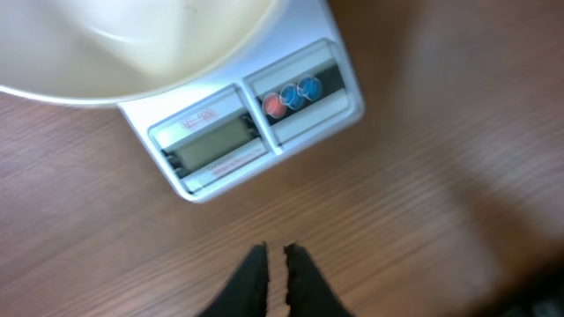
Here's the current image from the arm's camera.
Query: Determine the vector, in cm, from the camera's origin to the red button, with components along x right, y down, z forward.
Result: (-0.6, -3.8, 20.6)
